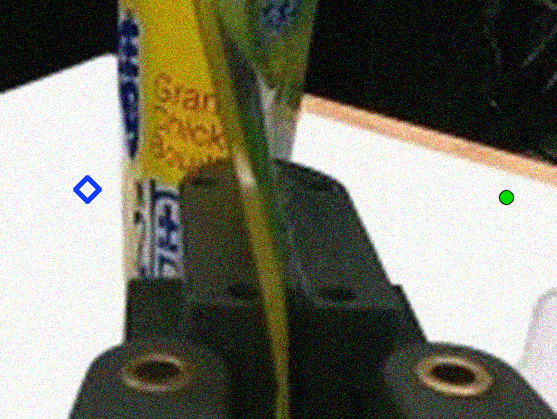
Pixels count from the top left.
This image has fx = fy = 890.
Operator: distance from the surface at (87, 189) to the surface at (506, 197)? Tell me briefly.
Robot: Just about 263 millimetres.
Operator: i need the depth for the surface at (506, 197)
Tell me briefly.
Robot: The surface at (506, 197) sits about 542 millimetres away.
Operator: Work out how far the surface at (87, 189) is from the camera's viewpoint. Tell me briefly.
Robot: The camera is 578 millimetres from the surface at (87, 189).
